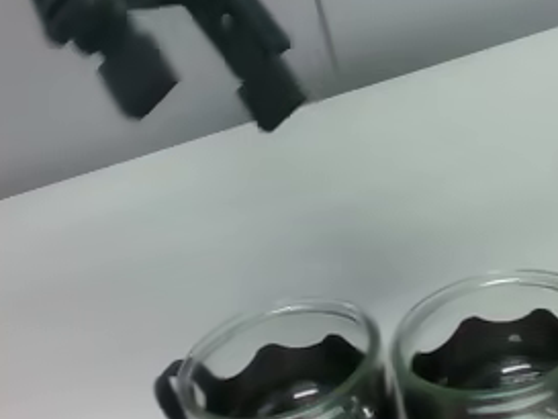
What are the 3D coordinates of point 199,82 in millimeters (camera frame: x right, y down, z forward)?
(-49, -79, 769)

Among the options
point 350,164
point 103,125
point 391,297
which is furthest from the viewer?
point 103,125

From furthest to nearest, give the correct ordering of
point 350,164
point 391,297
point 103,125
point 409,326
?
1. point 103,125
2. point 350,164
3. point 391,297
4. point 409,326

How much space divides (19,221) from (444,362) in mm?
343

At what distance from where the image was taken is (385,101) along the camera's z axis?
0.740 meters

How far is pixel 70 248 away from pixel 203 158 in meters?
0.102

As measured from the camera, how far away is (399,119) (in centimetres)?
71.4

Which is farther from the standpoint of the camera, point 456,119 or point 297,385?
point 456,119

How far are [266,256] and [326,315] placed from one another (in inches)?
5.31

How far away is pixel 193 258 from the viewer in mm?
635

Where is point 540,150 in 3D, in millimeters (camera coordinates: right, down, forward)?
(136, -31, 635)

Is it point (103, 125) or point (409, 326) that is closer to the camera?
point (409, 326)

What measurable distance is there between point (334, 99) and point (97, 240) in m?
0.178

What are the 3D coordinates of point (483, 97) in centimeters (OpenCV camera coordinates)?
(11.8, -6.5, 71.0)

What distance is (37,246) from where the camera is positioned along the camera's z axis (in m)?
0.694

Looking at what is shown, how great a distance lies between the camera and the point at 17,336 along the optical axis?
2.012 feet

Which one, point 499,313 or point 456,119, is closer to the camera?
point 499,313

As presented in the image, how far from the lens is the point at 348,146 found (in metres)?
0.700

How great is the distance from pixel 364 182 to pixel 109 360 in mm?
170

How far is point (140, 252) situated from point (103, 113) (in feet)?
0.474

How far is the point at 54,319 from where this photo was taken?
61.8cm

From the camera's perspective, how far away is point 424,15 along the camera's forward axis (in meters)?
0.769

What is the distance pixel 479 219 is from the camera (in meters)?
0.590
